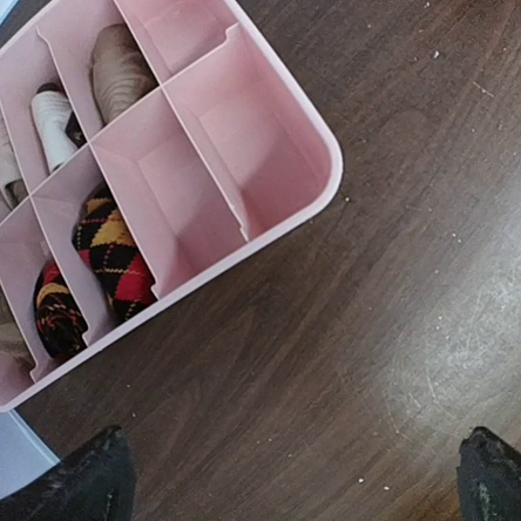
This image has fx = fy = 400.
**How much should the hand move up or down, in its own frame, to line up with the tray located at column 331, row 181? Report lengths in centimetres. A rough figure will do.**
4 cm up

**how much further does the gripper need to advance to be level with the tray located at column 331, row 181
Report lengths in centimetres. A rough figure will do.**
about 12 cm

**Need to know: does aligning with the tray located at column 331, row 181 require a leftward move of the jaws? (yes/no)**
no

